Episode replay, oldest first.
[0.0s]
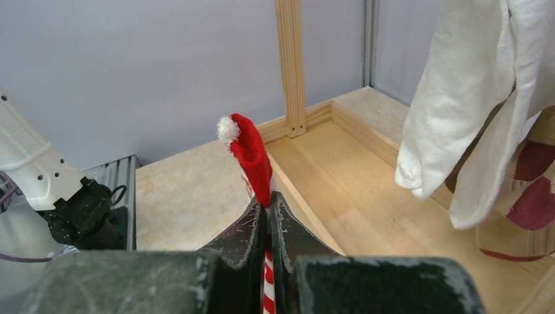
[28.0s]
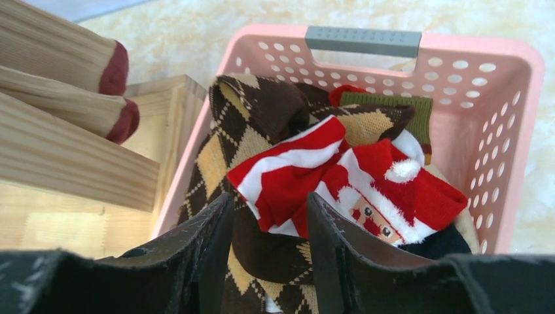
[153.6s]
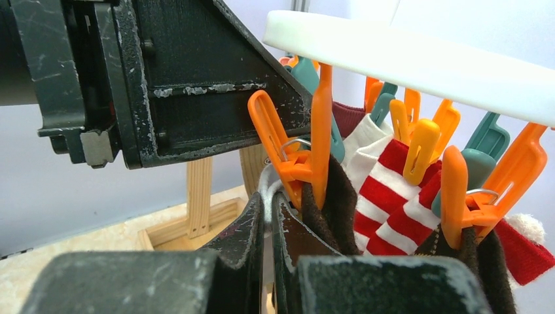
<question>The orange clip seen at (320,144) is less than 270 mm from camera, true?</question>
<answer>Yes.</answer>
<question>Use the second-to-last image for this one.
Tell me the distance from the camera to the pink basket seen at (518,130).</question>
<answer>150 mm.</answer>
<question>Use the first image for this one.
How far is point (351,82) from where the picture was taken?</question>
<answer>903 mm.</answer>
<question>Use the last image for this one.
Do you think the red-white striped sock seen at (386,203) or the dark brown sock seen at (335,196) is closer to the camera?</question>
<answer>The dark brown sock.</answer>
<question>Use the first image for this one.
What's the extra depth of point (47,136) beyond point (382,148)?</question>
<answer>88 mm.</answer>
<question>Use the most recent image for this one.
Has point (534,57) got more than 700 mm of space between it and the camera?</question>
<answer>No.</answer>
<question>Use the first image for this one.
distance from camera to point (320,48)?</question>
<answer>801 mm.</answer>
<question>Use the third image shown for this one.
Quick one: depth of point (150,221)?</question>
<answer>665 mm.</answer>
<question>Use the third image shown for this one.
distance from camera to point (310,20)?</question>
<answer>84 mm.</answer>
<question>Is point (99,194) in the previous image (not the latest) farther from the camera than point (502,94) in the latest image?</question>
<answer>Yes.</answer>
